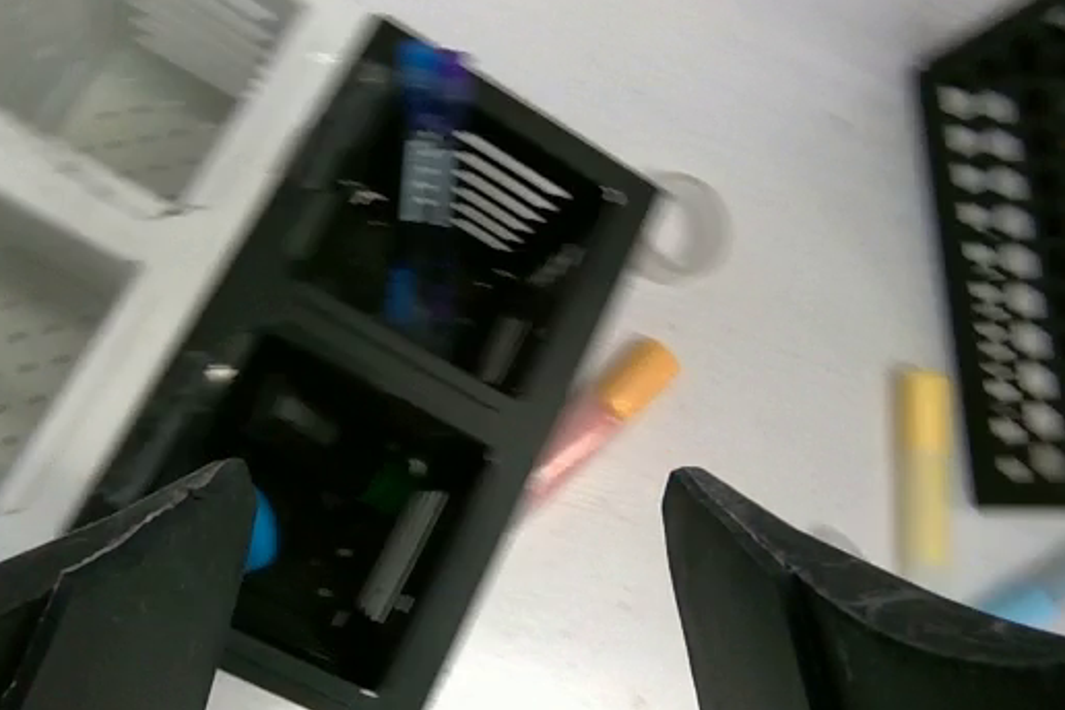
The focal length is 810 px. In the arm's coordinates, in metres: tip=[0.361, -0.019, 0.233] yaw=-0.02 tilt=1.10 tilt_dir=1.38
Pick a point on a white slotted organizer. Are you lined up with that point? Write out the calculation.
White slotted organizer: pixel (25, 199)
Spot straight below the gripper: (324, 515)
Offset right in the picture ~ -0.095 m
Offset up in the picture ~ 0.076 m
Picture right, in the arm's axes = (cos(yaw), sin(yaw)) = (cos(-0.02), sin(-0.02)) = (1.000, -0.020)
Picture up, in the arm's axes = (-sin(yaw), cos(yaw)) = (0.020, 1.000)
Move = offset right * picture right + offset up * picture up = -0.095 * (1.000, -0.020) + 0.076 * (0.020, 1.000) = (-0.093, 0.078) m
Target = tip + move = (0.361, -0.019) + (-0.093, 0.078) = (0.268, 0.059) m
Distance to move = sqrt((-0.093)**2 + 0.078**2) = 0.121 m
Lined up (within 0.02 m)? 0.121 >= 0.02, so no
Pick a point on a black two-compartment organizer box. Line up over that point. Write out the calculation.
Black two-compartment organizer box: pixel (397, 426)
Spot straight below the gripper: (324, 515)
Offset right in the picture ~ 0.011 m
Offset up in the picture ~ 0.025 m
Picture right, in the arm's axes = (cos(yaw), sin(yaw)) = (cos(-0.02), sin(-0.02)) = (1.000, -0.020)
Picture up, in the arm's axes = (-sin(yaw), cos(yaw)) = (0.020, 1.000)
Move = offset right * picture right + offset up * picture up = 0.011 * (1.000, -0.020) + 0.025 * (0.020, 1.000) = (0.011, 0.025) m
Target = tip + move = (0.361, -0.019) + (0.011, 0.025) = (0.372, 0.006) m
Distance to move = sqrt(0.011**2 + 0.025**2) = 0.027 m
Lined up to begin with (within 0.02 m)? 0.027 >= 0.02, so no
